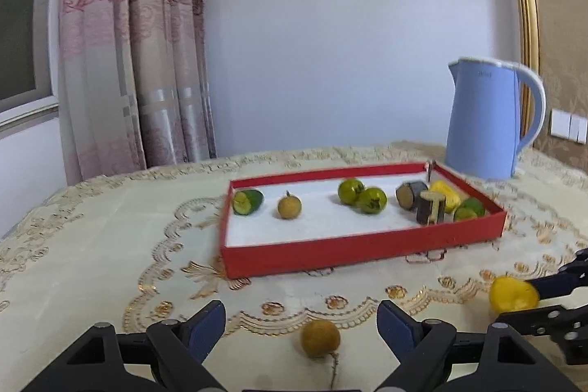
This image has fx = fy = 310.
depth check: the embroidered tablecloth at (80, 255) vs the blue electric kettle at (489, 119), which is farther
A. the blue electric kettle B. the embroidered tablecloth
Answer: A. the blue electric kettle
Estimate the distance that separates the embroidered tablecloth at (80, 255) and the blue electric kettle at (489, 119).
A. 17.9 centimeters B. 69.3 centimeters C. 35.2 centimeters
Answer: B. 69.3 centimeters
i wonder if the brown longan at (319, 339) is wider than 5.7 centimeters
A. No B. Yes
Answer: A. No
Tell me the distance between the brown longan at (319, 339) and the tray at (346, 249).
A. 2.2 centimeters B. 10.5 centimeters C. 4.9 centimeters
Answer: B. 10.5 centimeters
